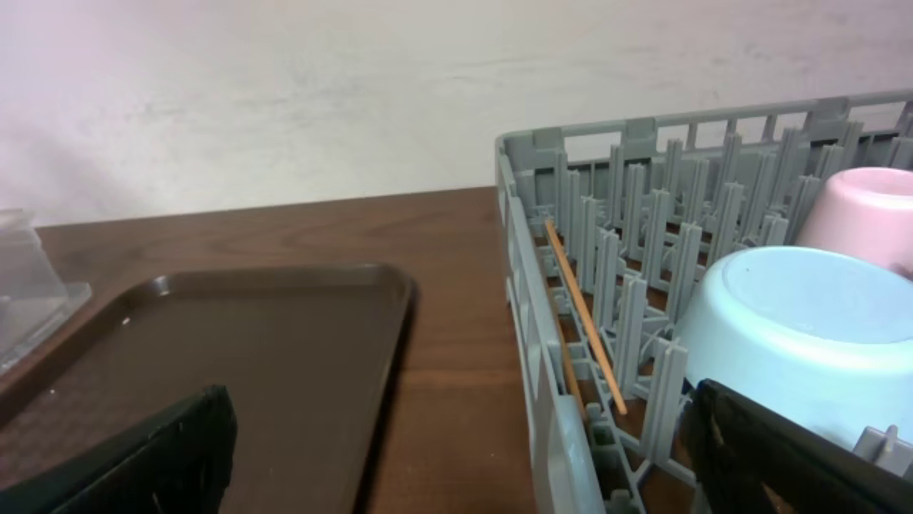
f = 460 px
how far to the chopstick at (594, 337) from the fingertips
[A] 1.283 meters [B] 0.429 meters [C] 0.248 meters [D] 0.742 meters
C
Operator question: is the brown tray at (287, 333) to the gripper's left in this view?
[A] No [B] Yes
B
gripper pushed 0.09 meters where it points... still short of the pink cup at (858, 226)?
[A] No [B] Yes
B
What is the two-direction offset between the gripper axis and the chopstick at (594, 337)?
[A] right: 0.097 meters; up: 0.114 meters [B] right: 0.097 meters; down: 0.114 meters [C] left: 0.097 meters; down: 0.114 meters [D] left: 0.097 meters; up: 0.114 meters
B
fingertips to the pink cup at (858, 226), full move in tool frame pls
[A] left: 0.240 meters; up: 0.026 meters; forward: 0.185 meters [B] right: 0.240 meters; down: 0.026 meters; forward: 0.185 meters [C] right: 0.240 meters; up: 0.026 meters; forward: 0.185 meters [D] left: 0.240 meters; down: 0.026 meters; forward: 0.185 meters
B
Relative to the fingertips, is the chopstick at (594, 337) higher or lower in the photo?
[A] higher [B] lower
A
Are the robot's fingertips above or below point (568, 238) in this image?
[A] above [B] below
B
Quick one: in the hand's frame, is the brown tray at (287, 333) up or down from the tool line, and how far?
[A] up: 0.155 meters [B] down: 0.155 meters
B
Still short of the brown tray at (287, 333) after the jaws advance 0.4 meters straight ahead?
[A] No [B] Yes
A
